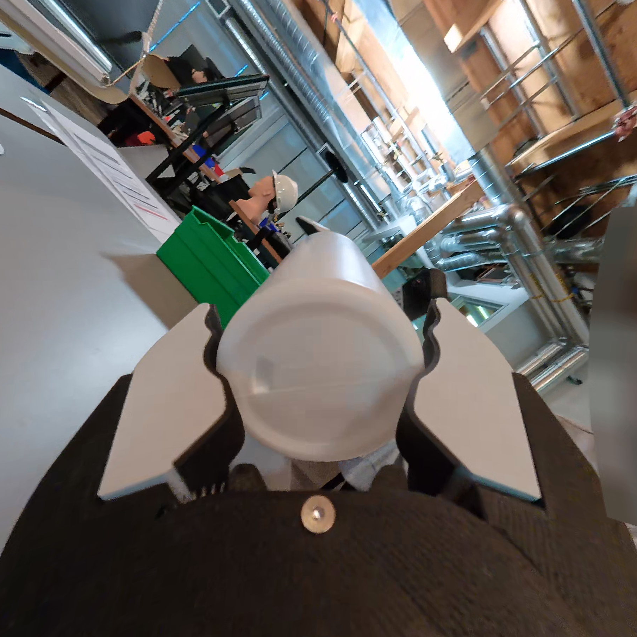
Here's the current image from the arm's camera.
Which one is closer up, the green bin located at <211, 261> or the white bottle located at <319, 378>? Answer in a sentence. Of the two, the green bin located at <211, 261> and the white bottle located at <319, 378>, the one nearest the camera is the white bottle.
What's the depth to the point at <271, 292>? Answer in a sentence. From where the picture was taken, the point at <271, 292> is about 3.3 inches away.
Give me the depth of the point at <295, 249>. Answer in a sentence. The distance between the lens and the point at <295, 249> is 5.9 inches.
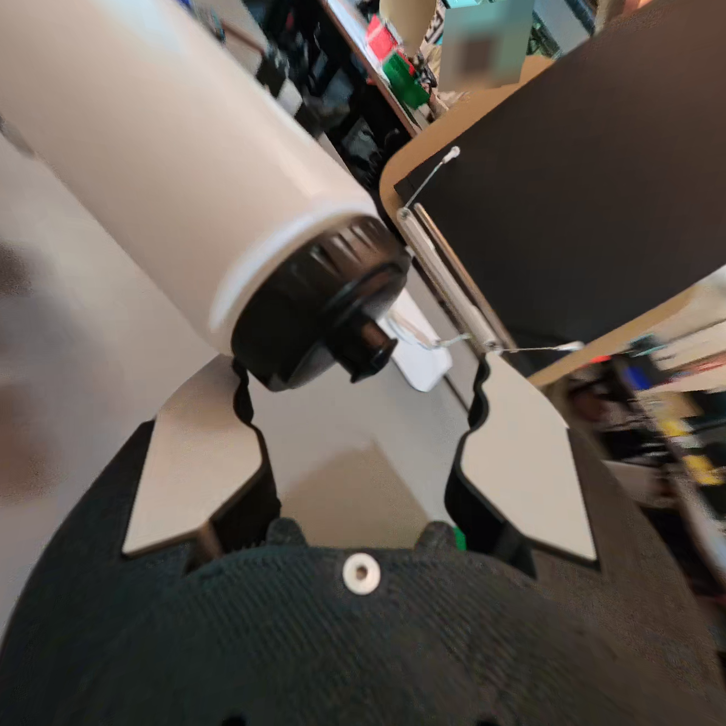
Which one is closer up, the point at <180, 340> or the bottle located at <149, 157>? Answer in a sentence. Of the two, the point at <180, 340> and the bottle located at <149, 157>, the one nearest the camera is the bottle located at <149, 157>.
What's the depth to the point at <75, 125>? Answer in a sentence. From where the picture was taken, the point at <75, 125> is about 3.0 inches away.
Give me the depth of the point at <61, 692>. Answer in a sentence. The distance between the lens and the point at <61, 692> is 1.6 inches.
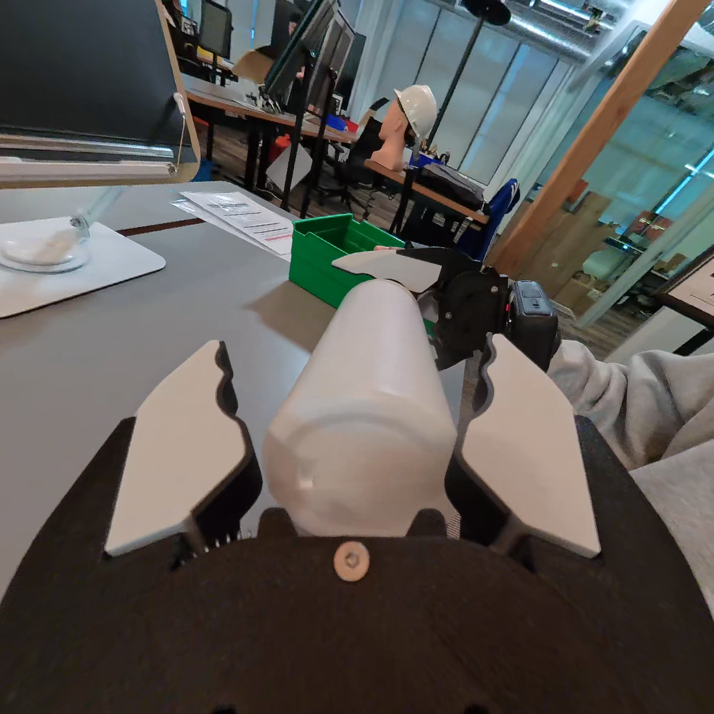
Which one is closer up, the point at <698, 189> or the white bottle located at <367, 405>? Answer in a sentence. Of the two, the point at <698, 189> and the white bottle located at <367, 405>, the one nearest the camera is the white bottle located at <367, 405>.
What's the depth to the white mat located at <112, 260>? Answer in a sentence. From where the picture was taken, the white mat located at <112, 260> is about 16.1 inches away.
Give me the depth of the green bin located at <328, 251>. Answer in a sentence. The distance between the lens and the green bin located at <328, 251> is 18.6 inches.
